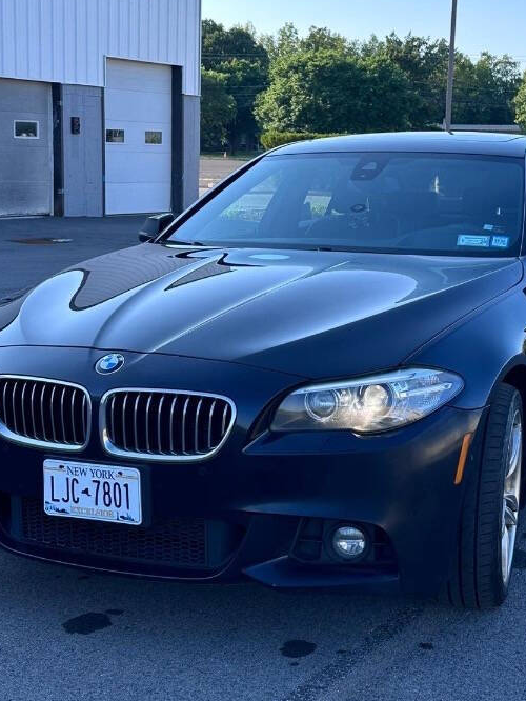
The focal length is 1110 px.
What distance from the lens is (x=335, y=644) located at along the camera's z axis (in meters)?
3.35

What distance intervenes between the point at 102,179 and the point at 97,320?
65.0 feet

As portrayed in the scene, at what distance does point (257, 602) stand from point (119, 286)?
119 cm

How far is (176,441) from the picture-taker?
10.3 feet

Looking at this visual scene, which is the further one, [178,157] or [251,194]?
[178,157]

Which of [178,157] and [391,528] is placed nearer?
[391,528]

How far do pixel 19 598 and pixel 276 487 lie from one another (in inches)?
44.7

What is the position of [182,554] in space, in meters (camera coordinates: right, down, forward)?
(-0.23, 0.58, 3.22)

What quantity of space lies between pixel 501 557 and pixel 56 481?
4.55 ft

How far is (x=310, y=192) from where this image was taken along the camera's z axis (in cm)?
481

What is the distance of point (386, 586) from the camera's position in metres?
3.15

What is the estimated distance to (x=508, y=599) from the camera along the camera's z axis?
368cm

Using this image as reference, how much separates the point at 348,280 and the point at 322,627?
1.14 metres

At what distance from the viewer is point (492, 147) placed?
4.74 meters

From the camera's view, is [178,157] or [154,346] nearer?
[154,346]

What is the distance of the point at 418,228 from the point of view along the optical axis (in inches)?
174

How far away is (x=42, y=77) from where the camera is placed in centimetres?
2109

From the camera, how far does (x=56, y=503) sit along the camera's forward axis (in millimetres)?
3252

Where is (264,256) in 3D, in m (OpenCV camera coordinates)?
(0.01, -0.36, 4.24)

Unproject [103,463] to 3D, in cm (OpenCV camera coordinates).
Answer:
(-45, 32, 316)

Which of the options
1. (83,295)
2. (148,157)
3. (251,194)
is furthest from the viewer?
(148,157)

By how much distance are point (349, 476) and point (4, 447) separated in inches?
40.8

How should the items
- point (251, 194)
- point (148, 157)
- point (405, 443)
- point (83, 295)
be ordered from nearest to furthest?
point (405, 443)
point (83, 295)
point (251, 194)
point (148, 157)
